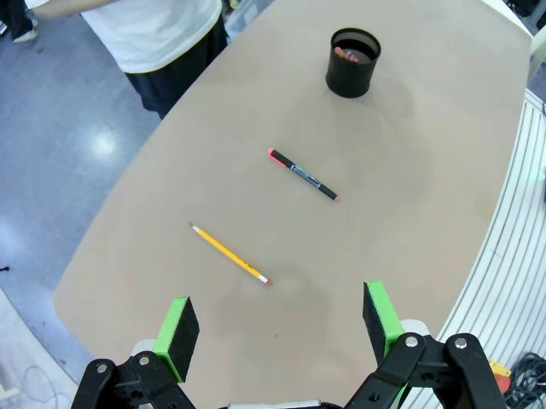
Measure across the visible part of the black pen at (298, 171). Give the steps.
Actual size ≈ 13.6 cm
Edges: (268, 150), (338, 199)
Size in pixels = √((338 − 268)² + (199 − 150)²) = 85 px
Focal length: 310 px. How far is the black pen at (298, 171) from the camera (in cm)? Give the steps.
Distance = focal length × actual size / size in pixels = 310 × 13.6 / 85 = 49.6 cm
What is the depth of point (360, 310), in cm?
44.3
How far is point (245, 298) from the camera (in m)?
0.459
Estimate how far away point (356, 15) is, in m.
0.566
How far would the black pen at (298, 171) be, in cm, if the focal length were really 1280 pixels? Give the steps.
Distance = focal length × actual size / size in pixels = 1280 × 13.6 / 85 = 204.8 cm
